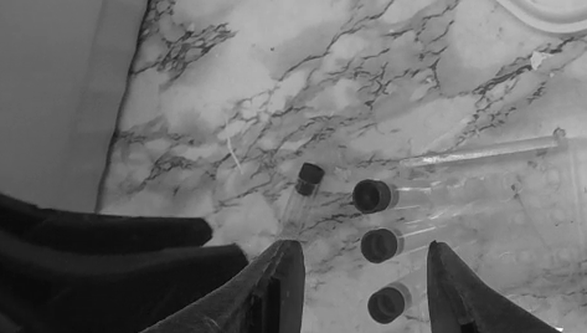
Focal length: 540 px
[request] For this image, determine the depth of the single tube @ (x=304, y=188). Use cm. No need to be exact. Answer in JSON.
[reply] {"estimate_cm": 31}
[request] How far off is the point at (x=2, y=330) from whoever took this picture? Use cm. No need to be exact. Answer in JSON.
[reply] {"estimate_cm": 19}
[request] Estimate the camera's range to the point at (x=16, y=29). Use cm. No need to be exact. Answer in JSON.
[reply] {"estimate_cm": 32}
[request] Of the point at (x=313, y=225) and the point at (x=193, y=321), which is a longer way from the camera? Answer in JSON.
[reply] {"estimate": "point at (x=313, y=225)"}
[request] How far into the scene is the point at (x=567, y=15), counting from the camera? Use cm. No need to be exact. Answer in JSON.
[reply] {"estimate_cm": 22}
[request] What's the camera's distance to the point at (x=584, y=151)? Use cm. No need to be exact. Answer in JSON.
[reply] {"estimate_cm": 23}
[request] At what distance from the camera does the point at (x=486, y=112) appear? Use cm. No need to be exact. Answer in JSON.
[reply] {"estimate_cm": 26}
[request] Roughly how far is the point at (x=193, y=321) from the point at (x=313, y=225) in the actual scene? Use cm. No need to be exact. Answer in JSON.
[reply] {"estimate_cm": 23}
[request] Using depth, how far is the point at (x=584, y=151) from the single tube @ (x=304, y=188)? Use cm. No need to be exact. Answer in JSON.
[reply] {"estimate_cm": 15}
